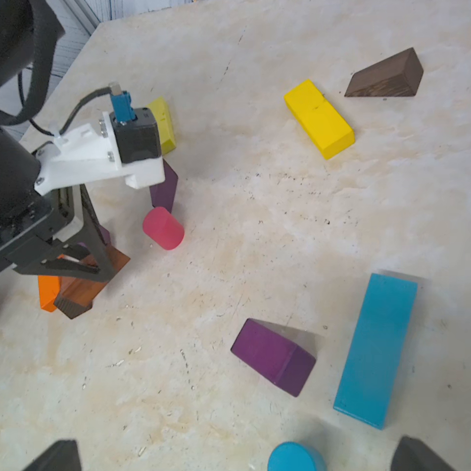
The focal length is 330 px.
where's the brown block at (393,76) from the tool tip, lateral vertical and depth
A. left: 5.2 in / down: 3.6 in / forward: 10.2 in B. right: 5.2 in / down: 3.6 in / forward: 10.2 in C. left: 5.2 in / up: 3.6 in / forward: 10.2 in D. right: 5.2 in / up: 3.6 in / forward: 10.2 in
D

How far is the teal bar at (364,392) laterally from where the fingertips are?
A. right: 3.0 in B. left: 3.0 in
A

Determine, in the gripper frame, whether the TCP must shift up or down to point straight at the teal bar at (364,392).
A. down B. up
A

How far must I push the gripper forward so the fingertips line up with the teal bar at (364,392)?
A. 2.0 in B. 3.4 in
B

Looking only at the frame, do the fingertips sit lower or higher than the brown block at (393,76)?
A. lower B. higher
A

